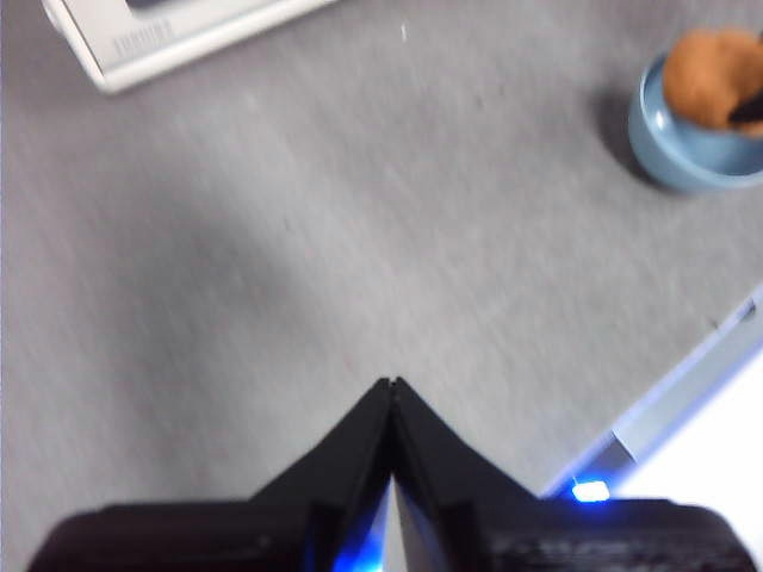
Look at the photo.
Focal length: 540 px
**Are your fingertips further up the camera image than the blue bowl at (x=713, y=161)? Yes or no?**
No.

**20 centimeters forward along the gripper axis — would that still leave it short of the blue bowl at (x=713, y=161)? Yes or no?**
yes

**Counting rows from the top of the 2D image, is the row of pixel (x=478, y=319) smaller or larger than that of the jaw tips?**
The row number is smaller for pixel (x=478, y=319).

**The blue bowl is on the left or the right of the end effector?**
Right, no doubt.

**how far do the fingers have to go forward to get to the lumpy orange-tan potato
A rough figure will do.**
Looks like 32 centimeters.

